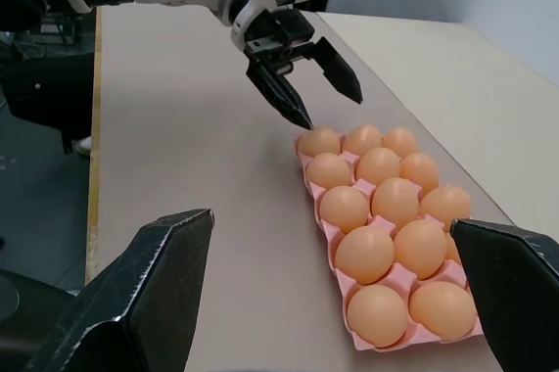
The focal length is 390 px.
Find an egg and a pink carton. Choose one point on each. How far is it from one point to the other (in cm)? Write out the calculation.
Egg: at (377, 315), depth ≈ 23.9 cm
Pink carton: at (398, 278), depth ≈ 27.2 cm
Gap in the image plane ≈ 2.7 cm
Depth gap = 27.2 - 23.9 = 3.3 cm
Straight-line distance = sqrt(gap in the image plane^2 + depth gap^2) = sqrt(2.7^2 + 3.3^2) = 4.3 cm
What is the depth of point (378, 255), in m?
0.27
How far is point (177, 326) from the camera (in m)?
0.07
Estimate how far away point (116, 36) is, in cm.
55.3
